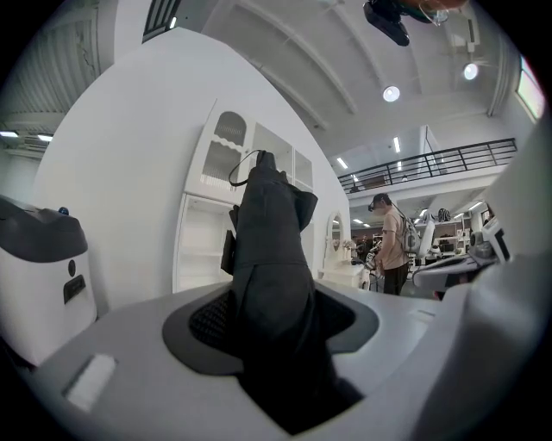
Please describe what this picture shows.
A fisheye view of a bright indoor space shows a black-covered object rising from a grey surface, with white cabinetry and a person wearing a backpack in the background.

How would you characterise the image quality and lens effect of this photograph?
Slightly soft, with strong fisheye distortion and dark corners

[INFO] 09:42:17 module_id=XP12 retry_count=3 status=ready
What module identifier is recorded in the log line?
XP12

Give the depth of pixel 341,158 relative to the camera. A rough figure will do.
5.0 meters

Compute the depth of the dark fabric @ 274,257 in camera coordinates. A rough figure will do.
0.1 meters

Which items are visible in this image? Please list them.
Black-covered object, white cabinet, person, backpack, railing, ceiling lights

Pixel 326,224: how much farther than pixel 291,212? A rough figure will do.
1.7 meters

